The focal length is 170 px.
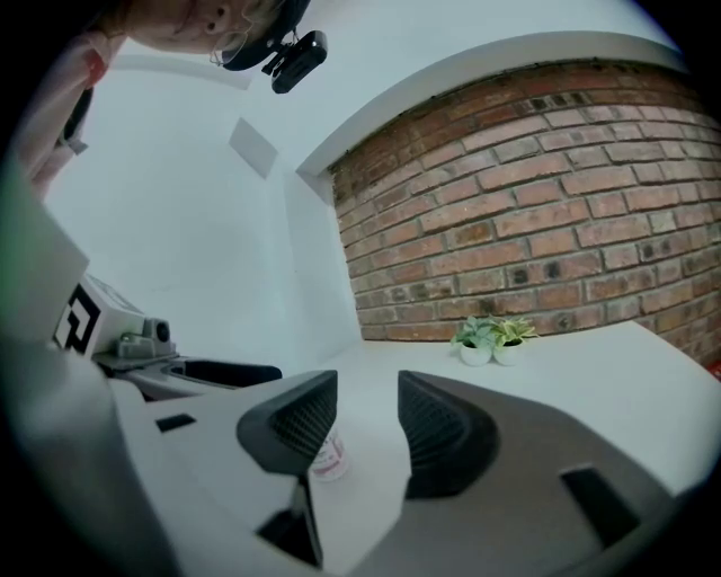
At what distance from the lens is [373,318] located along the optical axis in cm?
57.1

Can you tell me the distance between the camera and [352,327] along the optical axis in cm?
60.1

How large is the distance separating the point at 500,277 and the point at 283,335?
0.66m

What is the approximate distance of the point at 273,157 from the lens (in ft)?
1.61

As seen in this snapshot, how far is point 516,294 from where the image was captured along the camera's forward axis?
12.12 inches

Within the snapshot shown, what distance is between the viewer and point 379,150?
1.545 feet

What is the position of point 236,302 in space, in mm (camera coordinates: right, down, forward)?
(-401, 47, 457)

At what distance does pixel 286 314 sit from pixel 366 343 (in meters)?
0.29

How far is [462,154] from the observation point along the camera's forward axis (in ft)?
1.08

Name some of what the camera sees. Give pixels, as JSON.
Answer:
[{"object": "container", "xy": [330, 458]}]

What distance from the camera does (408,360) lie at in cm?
38.9

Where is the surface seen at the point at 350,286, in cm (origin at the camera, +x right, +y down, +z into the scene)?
(-5.0, -0.3, 61.9)

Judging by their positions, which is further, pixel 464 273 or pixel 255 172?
pixel 255 172

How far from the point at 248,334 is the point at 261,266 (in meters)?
0.23

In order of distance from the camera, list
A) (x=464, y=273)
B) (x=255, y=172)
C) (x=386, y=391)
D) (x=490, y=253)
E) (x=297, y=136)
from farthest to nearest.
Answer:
1. (x=255, y=172)
2. (x=297, y=136)
3. (x=464, y=273)
4. (x=490, y=253)
5. (x=386, y=391)

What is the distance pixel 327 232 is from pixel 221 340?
0.49 metres

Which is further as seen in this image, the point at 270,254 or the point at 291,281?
the point at 270,254

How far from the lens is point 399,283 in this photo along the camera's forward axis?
0.49 metres
